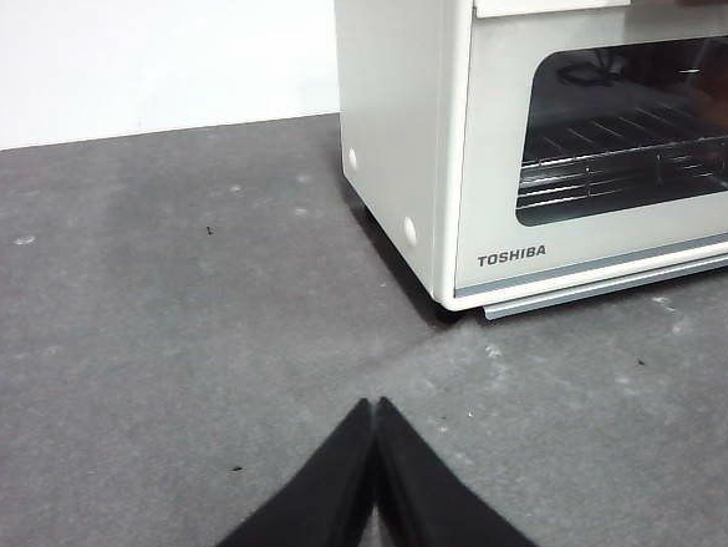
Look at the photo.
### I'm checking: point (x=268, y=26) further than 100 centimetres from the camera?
No

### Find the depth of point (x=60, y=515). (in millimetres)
About 244 millimetres

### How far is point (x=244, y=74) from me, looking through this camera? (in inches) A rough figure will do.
About 26 inches

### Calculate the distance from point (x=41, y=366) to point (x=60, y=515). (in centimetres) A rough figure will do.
About 11 centimetres

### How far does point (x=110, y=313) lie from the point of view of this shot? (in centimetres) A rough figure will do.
About 37 centimetres

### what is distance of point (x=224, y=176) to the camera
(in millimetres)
About 557 millimetres

